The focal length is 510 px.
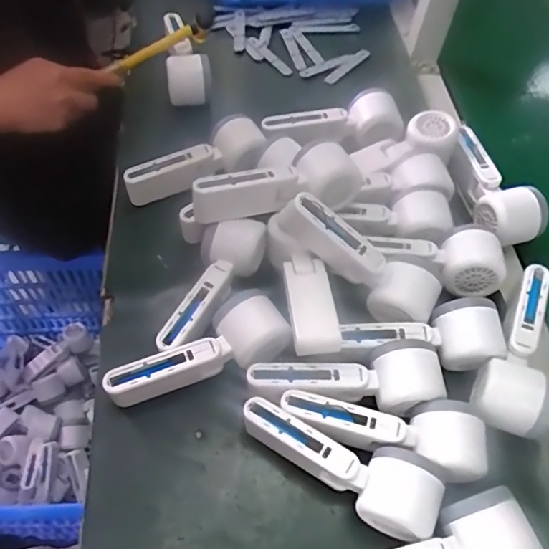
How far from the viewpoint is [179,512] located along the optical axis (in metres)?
0.40

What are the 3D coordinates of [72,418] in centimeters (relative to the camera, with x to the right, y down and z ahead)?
(-41.3, 29.6, 99.8)

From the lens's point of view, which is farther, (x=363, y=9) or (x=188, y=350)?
(x=363, y=9)

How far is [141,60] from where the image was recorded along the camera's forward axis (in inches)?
25.61

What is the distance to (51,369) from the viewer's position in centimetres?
102.1

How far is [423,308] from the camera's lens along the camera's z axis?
476mm

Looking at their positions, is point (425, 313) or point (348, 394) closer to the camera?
point (348, 394)

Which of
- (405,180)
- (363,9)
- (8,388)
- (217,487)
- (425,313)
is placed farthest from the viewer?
(8,388)

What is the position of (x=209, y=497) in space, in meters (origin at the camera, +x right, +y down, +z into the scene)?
(-0.054, 0.186, 0.406)

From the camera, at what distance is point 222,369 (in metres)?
0.46

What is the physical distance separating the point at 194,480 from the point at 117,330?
0.15 m

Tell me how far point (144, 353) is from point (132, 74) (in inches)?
15.38

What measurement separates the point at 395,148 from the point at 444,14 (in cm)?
24.9

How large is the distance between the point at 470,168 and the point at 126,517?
507 mm

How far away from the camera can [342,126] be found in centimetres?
62.9

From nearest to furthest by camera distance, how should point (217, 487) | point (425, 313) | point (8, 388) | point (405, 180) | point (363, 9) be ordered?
point (217, 487) → point (425, 313) → point (405, 180) → point (363, 9) → point (8, 388)

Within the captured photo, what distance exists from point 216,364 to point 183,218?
0.16 m

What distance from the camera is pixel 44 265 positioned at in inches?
35.20

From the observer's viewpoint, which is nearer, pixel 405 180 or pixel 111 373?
pixel 111 373

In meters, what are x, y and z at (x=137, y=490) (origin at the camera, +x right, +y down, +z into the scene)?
(-0.115, 0.182, 0.407)

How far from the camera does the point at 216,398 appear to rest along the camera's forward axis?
0.45m

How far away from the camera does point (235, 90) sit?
70.3 cm

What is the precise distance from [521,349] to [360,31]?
555 mm
